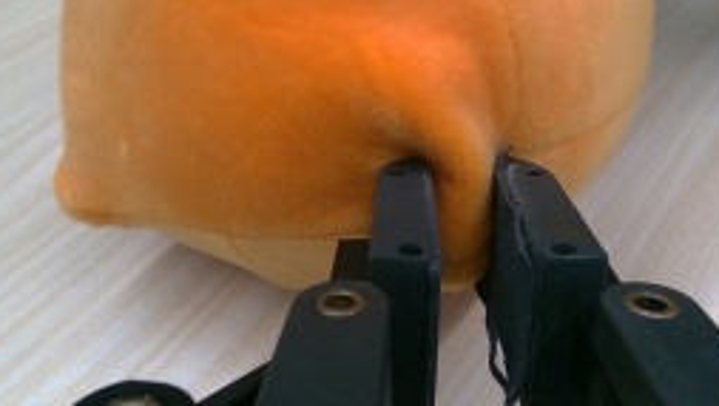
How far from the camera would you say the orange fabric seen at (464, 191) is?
97 mm
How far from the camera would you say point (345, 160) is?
101 mm
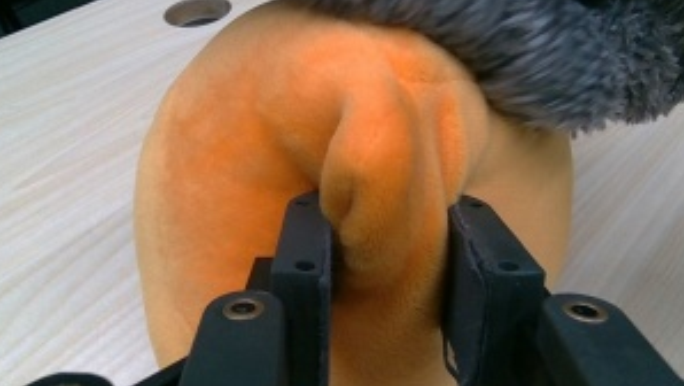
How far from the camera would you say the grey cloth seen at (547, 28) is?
113 mm
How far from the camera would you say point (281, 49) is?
95 mm
